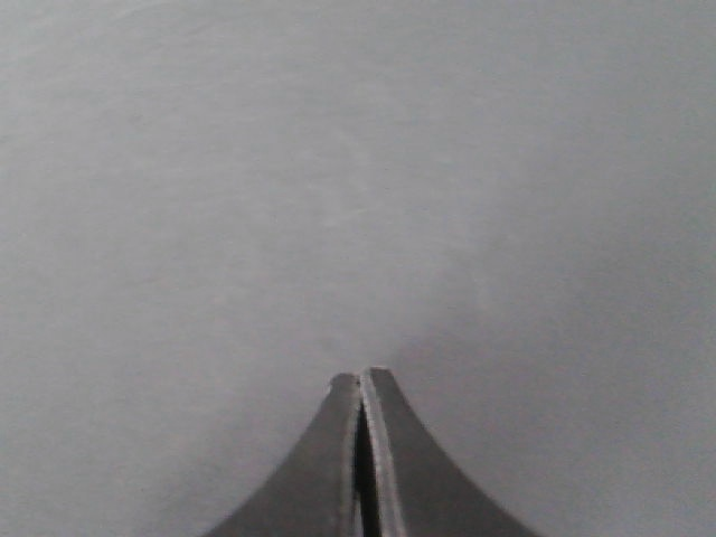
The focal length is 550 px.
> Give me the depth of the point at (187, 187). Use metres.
0.186 metres
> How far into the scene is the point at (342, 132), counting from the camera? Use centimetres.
20.3 centimetres
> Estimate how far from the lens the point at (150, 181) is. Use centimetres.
18.5 centimetres
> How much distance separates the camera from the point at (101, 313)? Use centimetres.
16.6 centimetres
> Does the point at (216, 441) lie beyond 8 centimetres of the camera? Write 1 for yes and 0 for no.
1
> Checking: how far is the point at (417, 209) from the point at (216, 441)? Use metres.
0.099 metres
